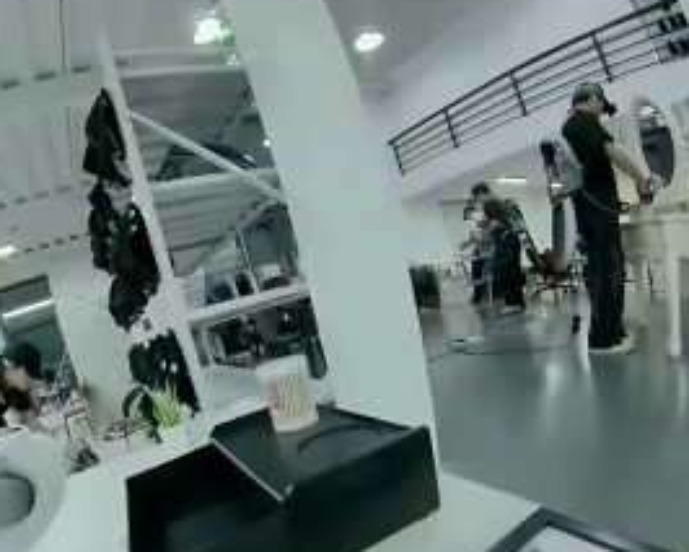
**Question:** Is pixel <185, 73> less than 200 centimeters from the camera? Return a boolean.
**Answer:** True

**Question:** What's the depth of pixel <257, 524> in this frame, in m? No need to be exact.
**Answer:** Approximately 0.22 meters.

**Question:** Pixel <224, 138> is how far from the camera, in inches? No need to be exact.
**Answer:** Approximately 77 inches.

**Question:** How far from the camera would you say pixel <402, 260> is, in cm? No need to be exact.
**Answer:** Approximately 129 centimeters.

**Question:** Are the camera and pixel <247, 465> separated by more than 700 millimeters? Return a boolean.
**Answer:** False

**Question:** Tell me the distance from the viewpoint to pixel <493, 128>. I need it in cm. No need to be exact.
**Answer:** Approximately 590 centimeters.

